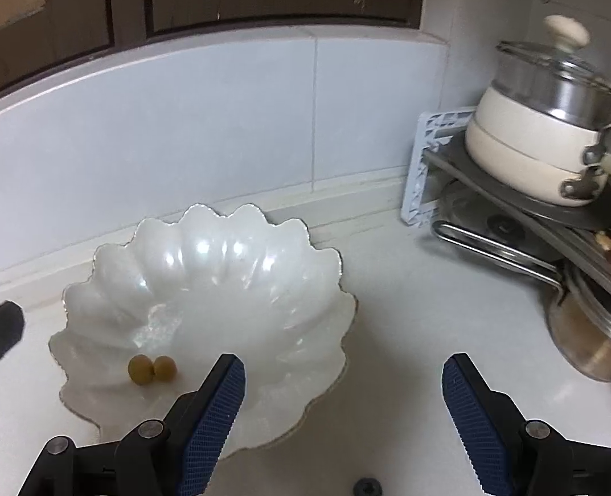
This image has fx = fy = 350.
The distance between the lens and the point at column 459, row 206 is 43.0cm.
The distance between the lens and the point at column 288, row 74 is 34.8cm.
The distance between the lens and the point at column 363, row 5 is 37.7cm.
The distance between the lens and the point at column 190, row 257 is 39.0cm.
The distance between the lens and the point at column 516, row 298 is 37.3cm.
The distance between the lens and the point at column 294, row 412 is 23.0cm.
